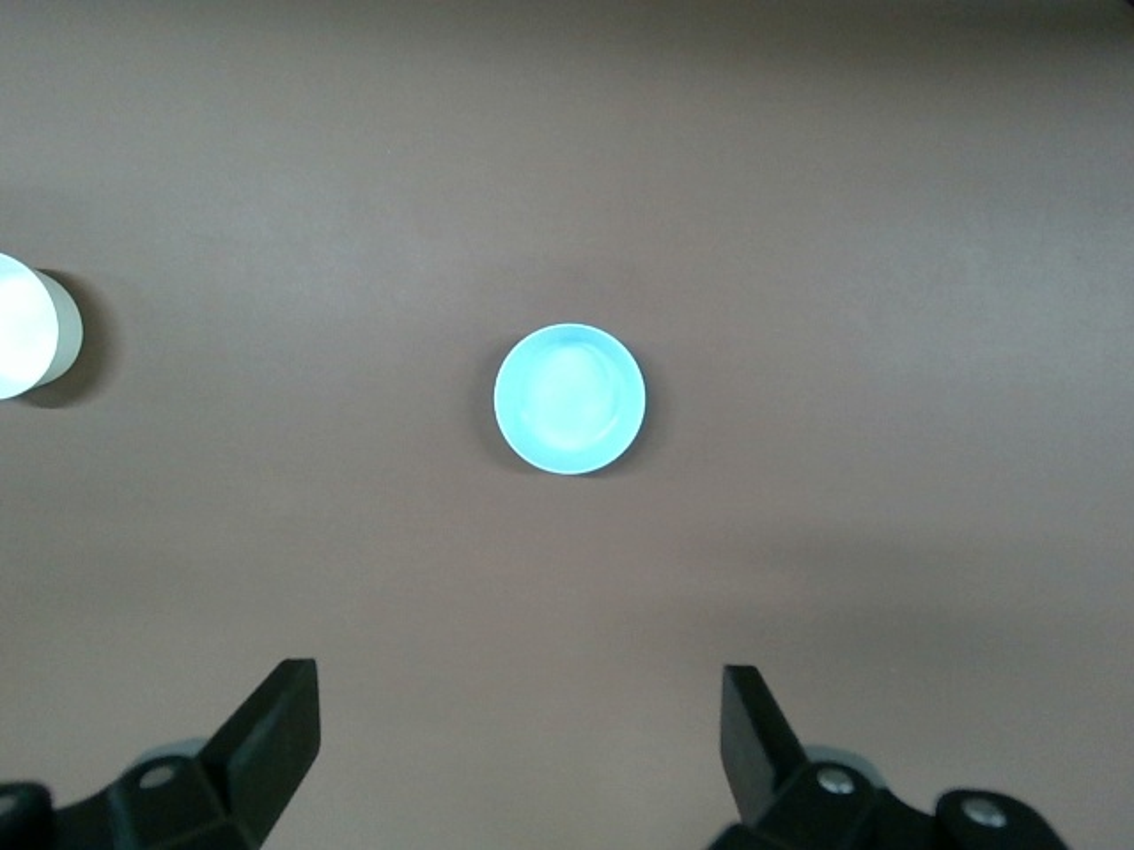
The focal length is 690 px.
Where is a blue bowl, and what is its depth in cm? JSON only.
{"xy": [571, 399], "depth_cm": 58.6}
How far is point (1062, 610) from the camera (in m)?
0.597
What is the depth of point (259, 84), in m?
0.570
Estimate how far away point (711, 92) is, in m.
0.564
